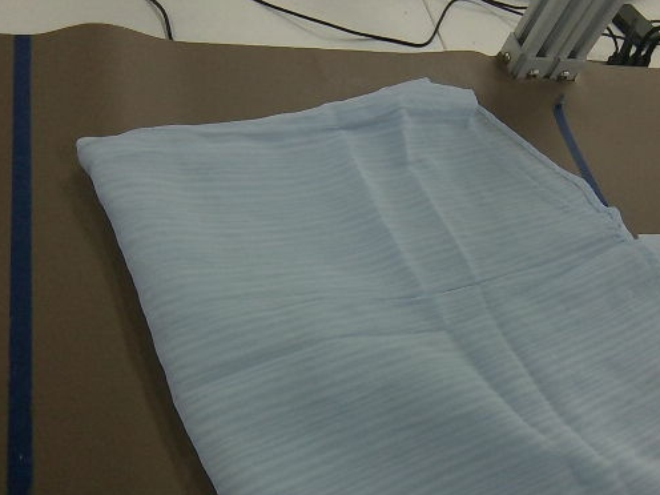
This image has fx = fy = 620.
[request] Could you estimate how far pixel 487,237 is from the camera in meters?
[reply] 0.422 metres
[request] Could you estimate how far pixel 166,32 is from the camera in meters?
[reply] 0.615 metres
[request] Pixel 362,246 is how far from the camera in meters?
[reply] 0.393 metres
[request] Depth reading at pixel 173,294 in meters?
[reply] 0.343 metres
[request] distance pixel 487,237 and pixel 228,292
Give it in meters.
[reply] 0.182 metres
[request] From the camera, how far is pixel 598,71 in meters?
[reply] 0.563 metres
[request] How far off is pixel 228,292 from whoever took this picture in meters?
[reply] 0.354 metres
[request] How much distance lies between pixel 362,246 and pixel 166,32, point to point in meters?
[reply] 0.349 metres
